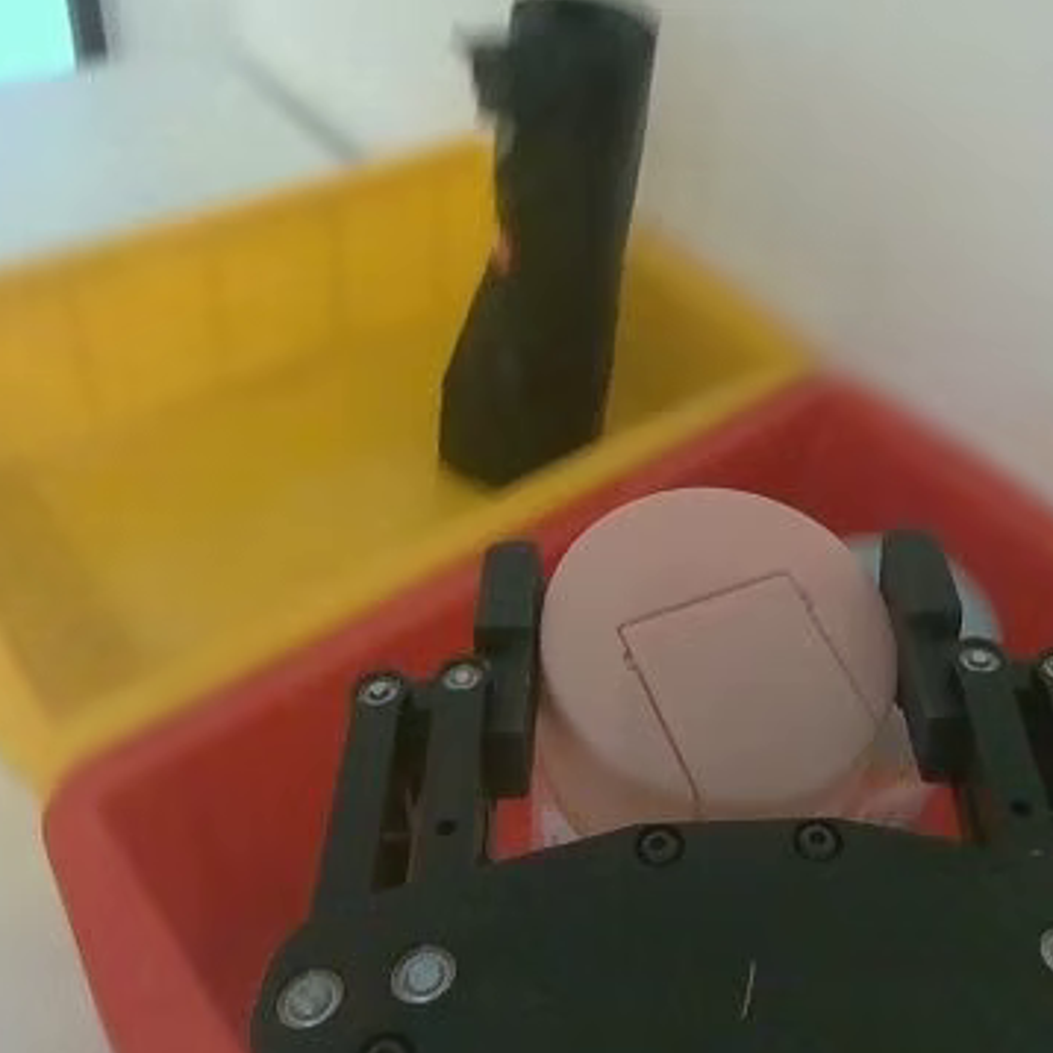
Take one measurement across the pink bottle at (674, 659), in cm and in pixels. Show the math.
Physical span ~ 4.9 cm
Endpoints: (542, 669), (894, 645)
Span in the image = sqrt((894 - 542)**2 + (669 - 645)**2) = 353 px
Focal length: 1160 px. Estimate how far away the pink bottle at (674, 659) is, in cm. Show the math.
Distance from the camera = focal length * physical span / span in the image = 1160 * 4.9 / 353 = 16.1 cm
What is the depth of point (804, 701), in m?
0.155
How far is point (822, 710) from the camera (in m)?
0.155
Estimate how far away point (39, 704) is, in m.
0.234
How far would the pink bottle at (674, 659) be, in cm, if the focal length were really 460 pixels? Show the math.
Distance from the camera = focal length * physical span / span in the image = 460 * 4.9 / 353 = 6.4 cm
